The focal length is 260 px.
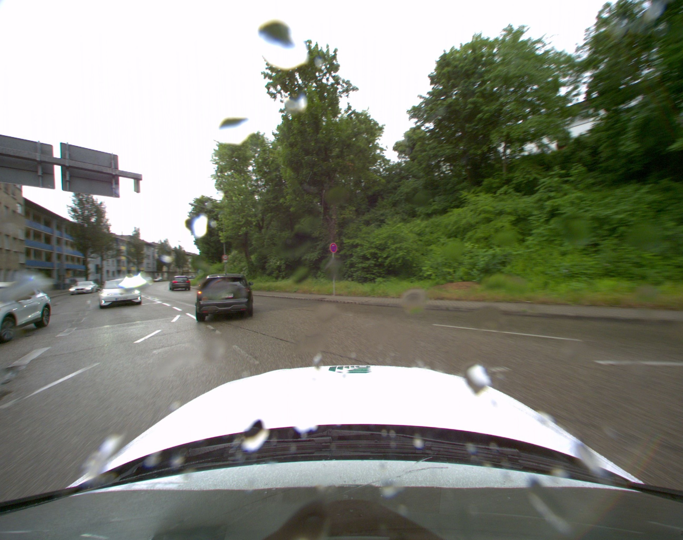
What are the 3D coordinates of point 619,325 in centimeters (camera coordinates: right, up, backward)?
(684, -141, -639)

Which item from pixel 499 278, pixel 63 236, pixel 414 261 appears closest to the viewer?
pixel 499 278

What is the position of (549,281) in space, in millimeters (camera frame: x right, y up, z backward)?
(9155, -584, -11503)

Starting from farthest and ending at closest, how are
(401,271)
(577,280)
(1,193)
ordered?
(1,193), (401,271), (577,280)

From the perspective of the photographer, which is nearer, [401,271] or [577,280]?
[577,280]

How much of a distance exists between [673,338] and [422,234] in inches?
633

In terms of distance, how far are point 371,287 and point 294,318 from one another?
23.0 ft

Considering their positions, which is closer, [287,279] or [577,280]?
[577,280]

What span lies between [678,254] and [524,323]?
922 centimetres

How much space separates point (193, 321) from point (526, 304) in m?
11.9

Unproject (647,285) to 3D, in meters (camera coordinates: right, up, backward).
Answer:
(11.49, -0.63, -9.76)

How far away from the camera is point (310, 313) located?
9.58 metres

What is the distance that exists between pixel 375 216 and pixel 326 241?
9.11 m

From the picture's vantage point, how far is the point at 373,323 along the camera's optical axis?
7.43m

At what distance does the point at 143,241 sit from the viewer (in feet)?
221

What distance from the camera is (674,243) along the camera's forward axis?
9890mm

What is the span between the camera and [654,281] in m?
9.74

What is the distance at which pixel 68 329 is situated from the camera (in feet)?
27.2

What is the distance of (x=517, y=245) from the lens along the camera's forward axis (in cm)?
1415

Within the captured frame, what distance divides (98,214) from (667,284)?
59132mm

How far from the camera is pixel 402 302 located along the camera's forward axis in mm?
11658

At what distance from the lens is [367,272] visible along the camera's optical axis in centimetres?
1770

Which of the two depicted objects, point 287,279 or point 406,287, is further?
point 287,279
